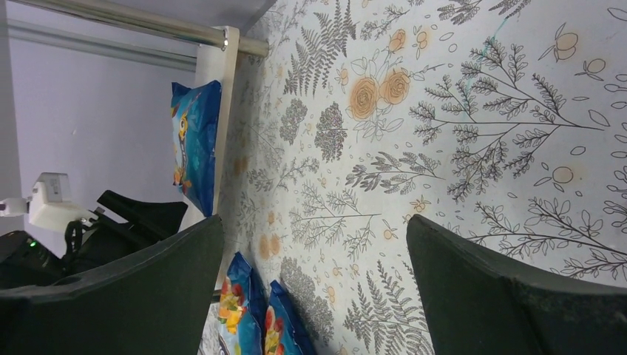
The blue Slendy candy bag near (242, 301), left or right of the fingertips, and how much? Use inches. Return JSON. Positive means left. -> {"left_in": 4.3}
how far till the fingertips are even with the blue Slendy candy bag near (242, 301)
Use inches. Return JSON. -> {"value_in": 3.4}
